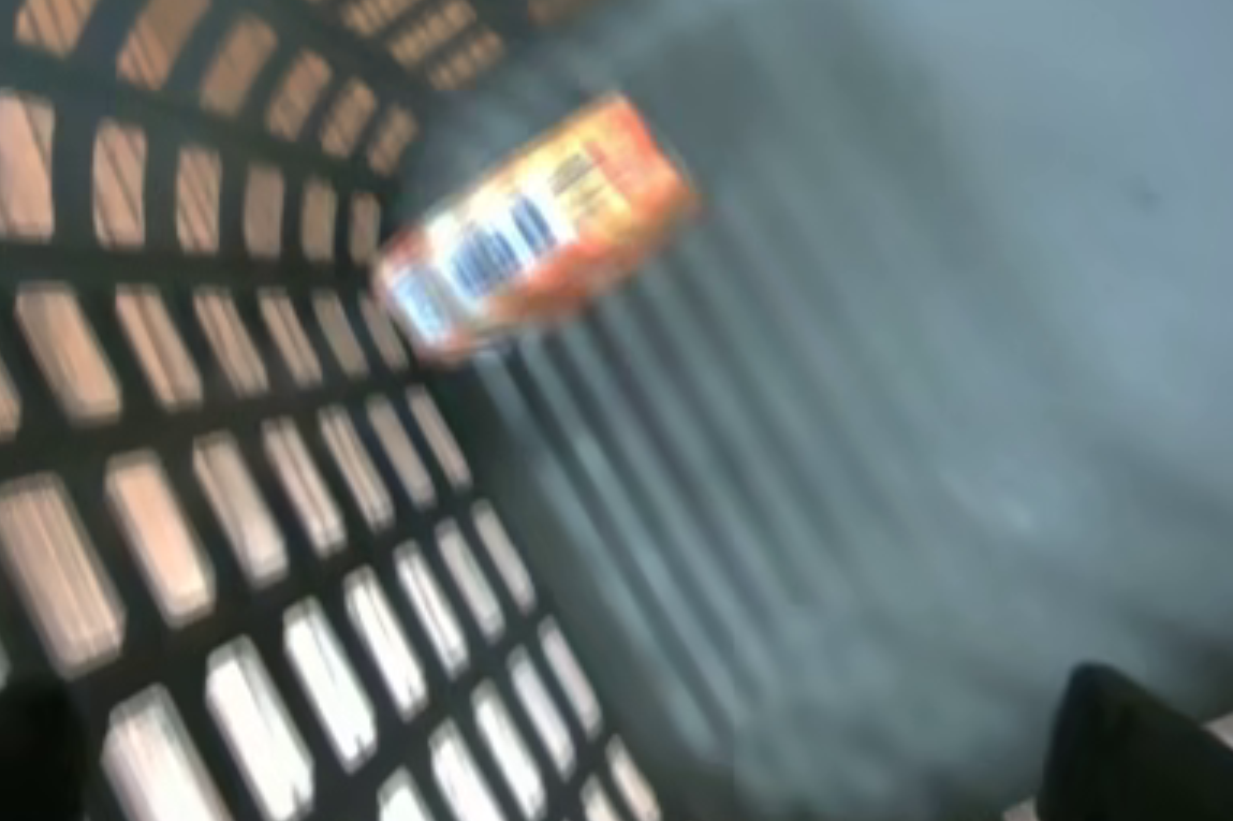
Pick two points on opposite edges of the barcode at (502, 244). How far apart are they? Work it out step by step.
Real span ≈ 2.6 cm
Endpoints: (454, 281), (544, 213)
Apparent span = √((544 - 454)² + (281 - 213)²) = 113 px
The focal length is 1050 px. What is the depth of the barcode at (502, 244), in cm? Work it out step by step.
Distance from the camera = focal length × real span / apparent span = 1050 × 2.6 / 113 = 24.2 cm
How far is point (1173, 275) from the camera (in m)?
0.254
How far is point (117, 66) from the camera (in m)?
0.193
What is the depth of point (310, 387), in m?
0.235
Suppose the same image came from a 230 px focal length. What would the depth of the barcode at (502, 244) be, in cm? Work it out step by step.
Distance from the camera = focal length × real span / apparent span = 230 × 2.6 / 113 = 5.3 cm
